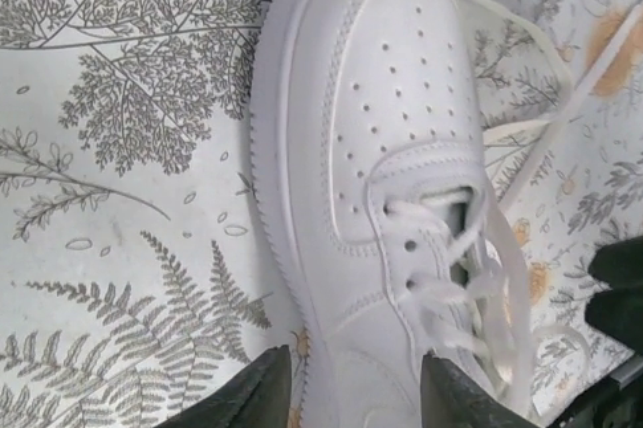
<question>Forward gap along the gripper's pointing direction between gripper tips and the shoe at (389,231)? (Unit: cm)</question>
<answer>6 cm</answer>
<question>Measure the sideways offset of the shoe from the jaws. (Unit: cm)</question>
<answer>Right: 1 cm</answer>
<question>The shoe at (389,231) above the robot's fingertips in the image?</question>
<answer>Yes</answer>
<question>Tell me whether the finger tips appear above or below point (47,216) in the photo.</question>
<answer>Below</answer>
